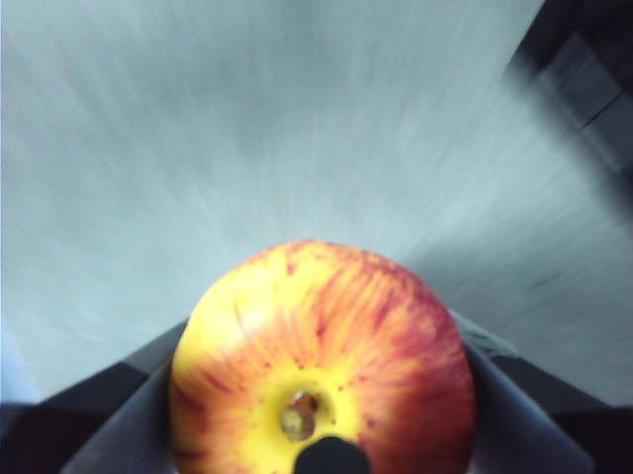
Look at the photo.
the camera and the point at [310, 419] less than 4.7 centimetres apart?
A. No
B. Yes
A
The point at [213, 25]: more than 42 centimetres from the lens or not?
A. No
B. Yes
A
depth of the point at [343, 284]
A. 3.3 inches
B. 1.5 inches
A
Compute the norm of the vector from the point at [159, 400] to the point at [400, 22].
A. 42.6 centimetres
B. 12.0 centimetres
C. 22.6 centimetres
C
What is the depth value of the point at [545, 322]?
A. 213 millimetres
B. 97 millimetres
A
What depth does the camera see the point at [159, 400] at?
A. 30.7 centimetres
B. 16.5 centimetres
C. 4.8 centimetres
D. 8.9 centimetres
D
